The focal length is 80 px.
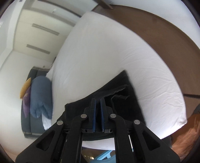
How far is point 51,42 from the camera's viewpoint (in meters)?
2.054

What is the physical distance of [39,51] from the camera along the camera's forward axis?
6.904ft

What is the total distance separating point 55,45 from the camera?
2.206 meters

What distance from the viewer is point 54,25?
162.2 centimetres

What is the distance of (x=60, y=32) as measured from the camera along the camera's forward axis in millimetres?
1904

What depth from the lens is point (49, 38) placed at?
6.262ft

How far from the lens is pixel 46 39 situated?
1879 mm

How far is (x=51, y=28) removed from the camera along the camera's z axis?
1652mm

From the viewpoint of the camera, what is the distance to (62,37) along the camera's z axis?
209.7 centimetres
